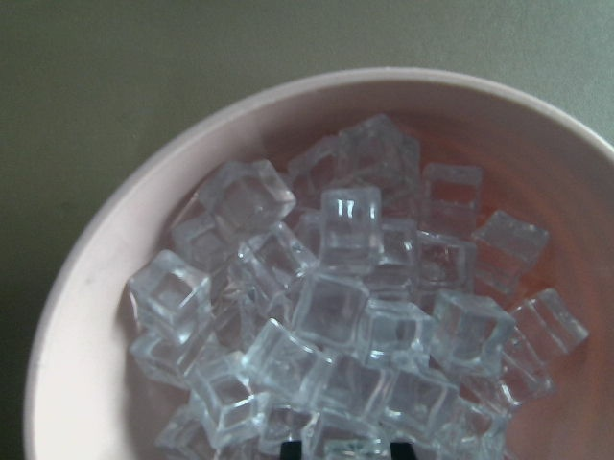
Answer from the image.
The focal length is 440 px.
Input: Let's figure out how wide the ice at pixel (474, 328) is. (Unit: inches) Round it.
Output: 1 in wide.
